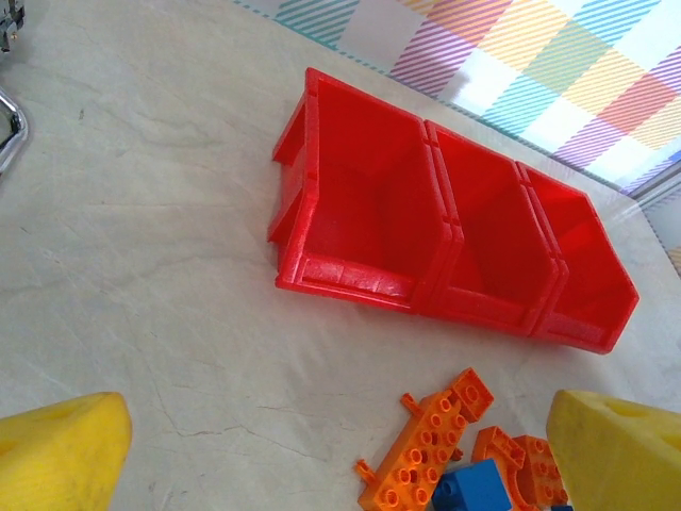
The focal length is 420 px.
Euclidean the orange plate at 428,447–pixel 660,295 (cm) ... 56.1
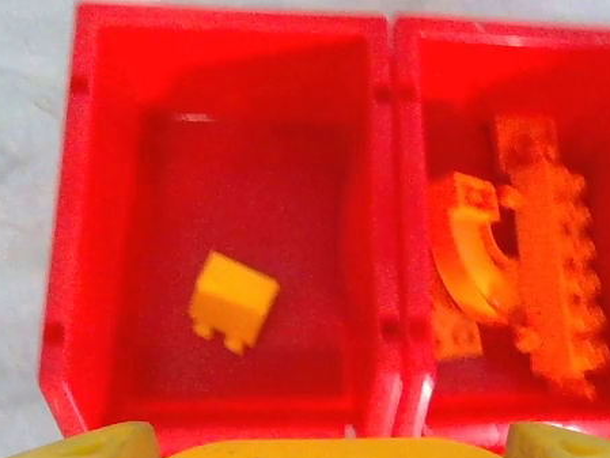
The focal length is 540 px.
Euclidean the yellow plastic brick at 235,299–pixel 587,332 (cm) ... 15.3
